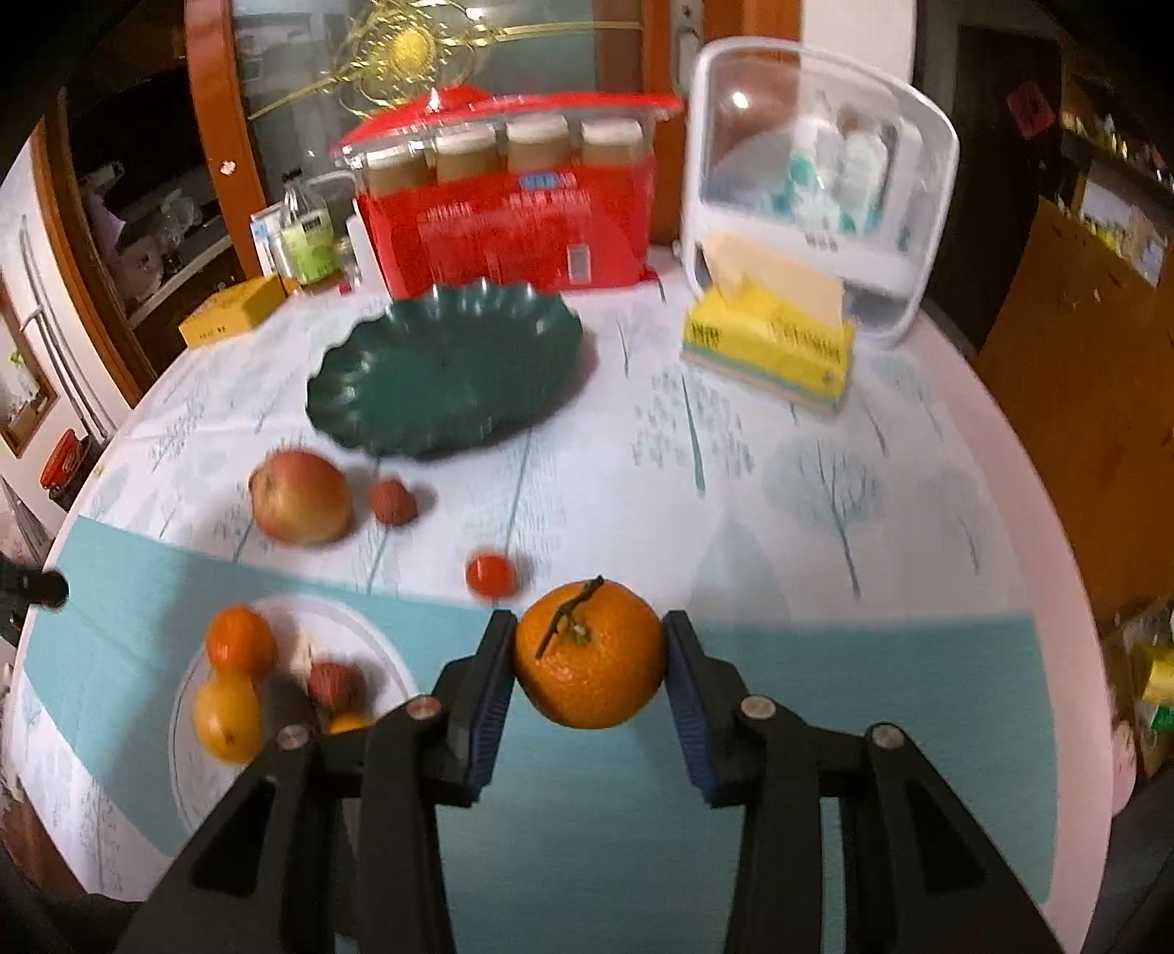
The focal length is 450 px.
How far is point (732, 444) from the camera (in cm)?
30.4
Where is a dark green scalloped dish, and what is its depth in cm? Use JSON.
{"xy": [447, 366], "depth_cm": 36.1}
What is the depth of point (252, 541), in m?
0.263
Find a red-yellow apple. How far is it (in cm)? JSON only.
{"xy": [299, 495], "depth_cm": 22.4}
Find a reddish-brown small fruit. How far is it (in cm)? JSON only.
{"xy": [336, 685], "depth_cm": 18.3}
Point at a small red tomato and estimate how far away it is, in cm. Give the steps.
Pixel: (489, 573)
Edges: (466, 575), (515, 575)
Size in pixels = 515 - 466 = 49 px
True size ~ 2.6 cm
Distance from the camera = focal length * true size / size in pixels = 450 * 2.6 / 49 = 23.9 cm
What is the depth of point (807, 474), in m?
0.287
